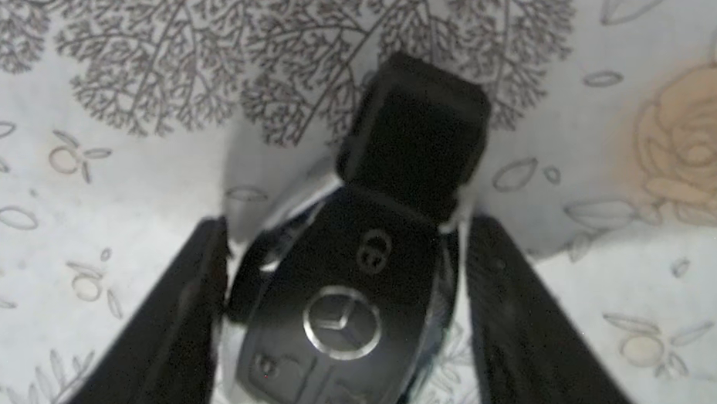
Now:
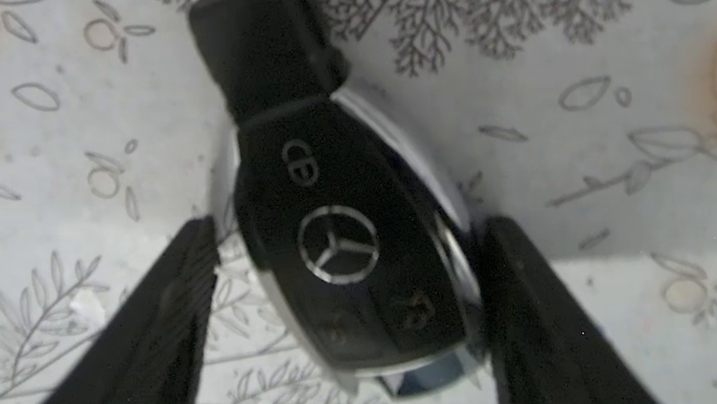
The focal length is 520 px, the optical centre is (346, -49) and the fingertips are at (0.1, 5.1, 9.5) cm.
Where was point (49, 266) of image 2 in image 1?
[50, 363]
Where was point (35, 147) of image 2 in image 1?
[22, 261]
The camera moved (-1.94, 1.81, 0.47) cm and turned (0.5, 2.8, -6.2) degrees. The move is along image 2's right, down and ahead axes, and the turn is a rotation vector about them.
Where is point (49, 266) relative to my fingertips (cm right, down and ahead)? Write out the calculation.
In image 1: (50, 363)
Lens distortion: small
With the camera's turn undone = (50, 363) rotated by (-0.5, -2.8, 6.2) degrees = (-32, 347)
Parallax in x = -32 - 49 = -81 px
Pixels from centre = -32 - 346 = -378 px
Depth = (focal length · move right - pixels from centre · move ahead) / parallax = (520 · (-1.94) - (-378) · 0.47) / (-81) = (-1008.8 - (-177.66)) / (-81) = -831.14 / (-81) = 10.3 cm
Right of the camera ≈ -5.9 cm
Down from the camera ≈ 5.8 cm
Offset = (right, down, depth) - fingertips = (-5.9, 5.8, 10.3) - (0.1, 5.1, 9.5) = (-6.0, 0.7, 0.8) cm
Is that point where the fingertips would close? no
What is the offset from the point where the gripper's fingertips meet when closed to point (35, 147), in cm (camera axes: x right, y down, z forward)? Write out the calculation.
In image 1: (22, 261)
Lens distortion: small, but non-square pixels can throw off triangulation
Depth by eye ≈ 9.8 cm
Right of the camera ≈ -5.9 cm
Down from the camera ≈ 3.4 cm
Offset = (right, down, depth) - fingertips = (-5.9, 3.4, 9.8) - (0.1, 5.1, 9.5) = (-6.0, -1.7, 0.3) cm
Is that point where the fingertips would close? no
